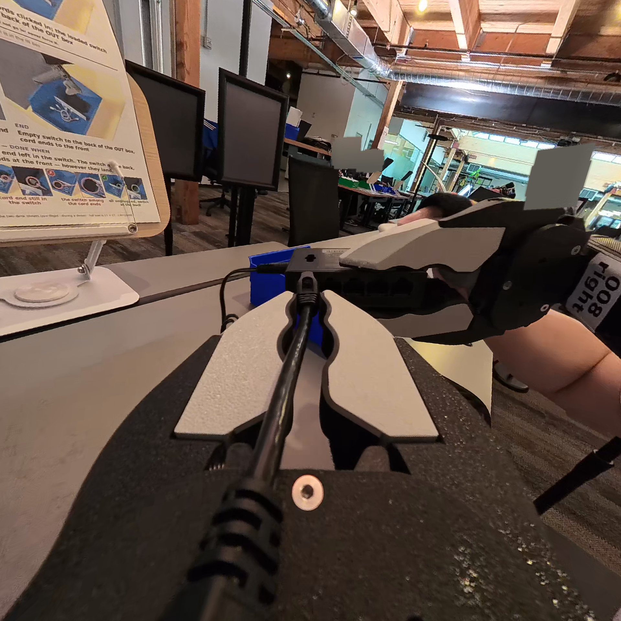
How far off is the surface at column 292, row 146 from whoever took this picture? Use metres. 2.394 m from the camera.
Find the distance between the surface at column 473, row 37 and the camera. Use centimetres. Approximately 420.8 cm.
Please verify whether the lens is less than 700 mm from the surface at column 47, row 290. Yes.
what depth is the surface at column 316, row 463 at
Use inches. It's about 11.8 in away.
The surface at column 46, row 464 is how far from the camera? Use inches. Depth: 9.4 in.
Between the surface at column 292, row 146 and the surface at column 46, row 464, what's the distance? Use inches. Estimated: 106.8 in.
